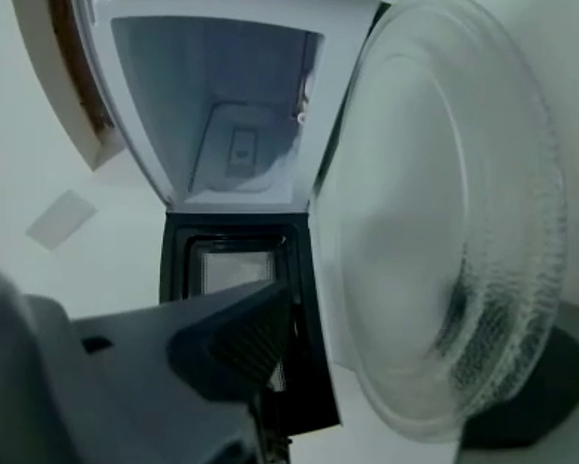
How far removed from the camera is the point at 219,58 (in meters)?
0.361

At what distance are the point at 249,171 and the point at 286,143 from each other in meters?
0.090

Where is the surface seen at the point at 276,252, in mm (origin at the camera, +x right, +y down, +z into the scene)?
(-22, 34, 385)

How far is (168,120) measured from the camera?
27.0cm

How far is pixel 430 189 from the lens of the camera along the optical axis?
106 millimetres

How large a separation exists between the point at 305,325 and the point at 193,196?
26.3 centimetres

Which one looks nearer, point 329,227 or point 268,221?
point 329,227

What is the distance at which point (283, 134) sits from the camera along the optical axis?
17.25 inches

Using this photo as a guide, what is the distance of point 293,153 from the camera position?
40.6 cm

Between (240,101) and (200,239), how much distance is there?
0.311m

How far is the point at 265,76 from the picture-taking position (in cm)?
40.2

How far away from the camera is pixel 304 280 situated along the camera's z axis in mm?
363

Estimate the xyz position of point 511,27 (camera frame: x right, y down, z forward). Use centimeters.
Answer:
(8.2, -7.7, 3.3)

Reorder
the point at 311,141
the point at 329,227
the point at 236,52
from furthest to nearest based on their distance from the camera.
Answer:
the point at 236,52 > the point at 329,227 > the point at 311,141

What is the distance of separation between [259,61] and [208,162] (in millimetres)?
220

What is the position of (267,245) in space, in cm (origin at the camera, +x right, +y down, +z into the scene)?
(-3.6, 2.2, 38.7)

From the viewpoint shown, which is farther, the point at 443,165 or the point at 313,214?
the point at 313,214

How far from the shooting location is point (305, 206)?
38.5 centimetres

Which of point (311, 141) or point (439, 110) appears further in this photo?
point (311, 141)

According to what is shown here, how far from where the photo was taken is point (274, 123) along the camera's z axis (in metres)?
0.465

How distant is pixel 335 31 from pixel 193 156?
332 millimetres

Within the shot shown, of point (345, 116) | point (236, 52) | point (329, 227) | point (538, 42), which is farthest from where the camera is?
point (236, 52)

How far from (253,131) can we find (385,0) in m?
0.424
